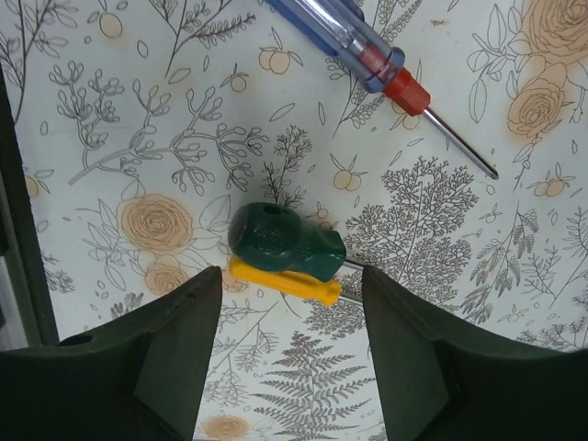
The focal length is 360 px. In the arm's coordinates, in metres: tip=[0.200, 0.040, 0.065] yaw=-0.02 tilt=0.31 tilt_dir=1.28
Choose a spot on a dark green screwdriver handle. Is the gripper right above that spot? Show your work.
Dark green screwdriver handle: at (270, 238)
Spot straight below the gripper: (286, 233)
Offset right in the picture ≈ -0.008 m
Offset up in the picture ≈ 0.000 m
Picture right, in the arm's axes = (cos(yaw), sin(yaw)) = (cos(-0.02), sin(-0.02)) = (1.000, -0.020)
Picture up, in the arm's axes = (-sin(yaw), cos(yaw)) = (0.020, 1.000)
Move = offset right × picture right + offset up × picture up = -0.008 × (1.000, -0.020) + 0.000 × (0.020, 1.000) = (-0.008, 0.000) m
Goal = tip + move = (0.200, 0.040) + (-0.008, 0.000) = (0.192, 0.040) m
Distance to move = √((-0.008)² + 0.000²) = 0.008 m
Lined up (within 0.02 m)? 0.008 < 0.02, so yes
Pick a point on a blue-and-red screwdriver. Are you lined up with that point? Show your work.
Blue-and-red screwdriver: at (333, 23)
Spot straight below the gripper: (286, 233)
Offset right in the picture ≈ 0.019 m
Offset up in the picture ≈ 0.088 m
Picture right, in the arm's axes = (cos(yaw), sin(yaw)) = (cos(-0.02), sin(-0.02)) = (1.000, -0.020)
Picture up, in the arm's axes = (-sin(yaw), cos(yaw)) = (0.020, 1.000)
Move = offset right × picture right + offset up × picture up = 0.019 × (1.000, -0.020) + 0.088 × (0.020, 1.000) = (0.021, 0.088) m
Goal = tip + move = (0.200, 0.040) + (0.021, 0.088) = (0.221, 0.128) m
Distance to move = √(0.021² + 0.088²) = 0.090 m
Lined up (within 0.02 m)? 0.090 ≥ 0.02, so no
